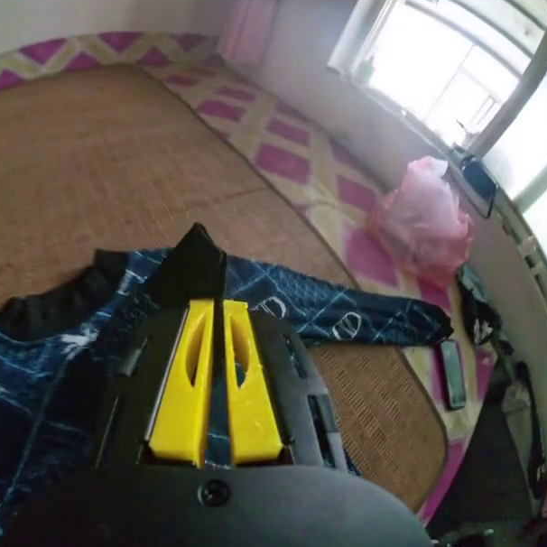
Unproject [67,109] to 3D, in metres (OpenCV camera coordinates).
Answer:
(-0.752, -0.676, 0.654)

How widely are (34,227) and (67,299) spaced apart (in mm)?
227

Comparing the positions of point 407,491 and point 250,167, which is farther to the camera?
point 250,167

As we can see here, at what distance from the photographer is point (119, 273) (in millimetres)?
393

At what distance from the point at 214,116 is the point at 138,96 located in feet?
1.193

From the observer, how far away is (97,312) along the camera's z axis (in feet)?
1.119

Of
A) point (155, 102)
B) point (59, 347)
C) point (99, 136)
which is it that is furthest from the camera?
point (155, 102)

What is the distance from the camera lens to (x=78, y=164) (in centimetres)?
52.6

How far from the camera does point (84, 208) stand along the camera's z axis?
1.513ft

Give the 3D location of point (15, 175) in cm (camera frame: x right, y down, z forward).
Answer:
(-66.8, -29.5, 42.1)

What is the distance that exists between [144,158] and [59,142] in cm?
30.9

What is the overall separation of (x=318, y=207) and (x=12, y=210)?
861mm

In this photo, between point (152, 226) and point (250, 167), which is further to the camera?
point (250, 167)

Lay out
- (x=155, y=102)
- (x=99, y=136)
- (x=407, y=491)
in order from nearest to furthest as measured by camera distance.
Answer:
(x=407, y=491)
(x=99, y=136)
(x=155, y=102)

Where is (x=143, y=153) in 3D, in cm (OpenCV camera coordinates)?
(-36.6, -36.4, 63.9)

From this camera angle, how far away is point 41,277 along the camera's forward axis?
34.1 centimetres

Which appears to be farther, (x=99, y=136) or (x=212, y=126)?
(x=212, y=126)

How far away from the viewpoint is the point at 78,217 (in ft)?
1.456

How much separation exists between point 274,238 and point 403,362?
0.454 meters

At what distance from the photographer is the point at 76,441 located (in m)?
0.219

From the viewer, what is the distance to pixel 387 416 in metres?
0.486

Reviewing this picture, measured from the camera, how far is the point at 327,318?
0.529m

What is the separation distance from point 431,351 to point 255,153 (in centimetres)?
86.1
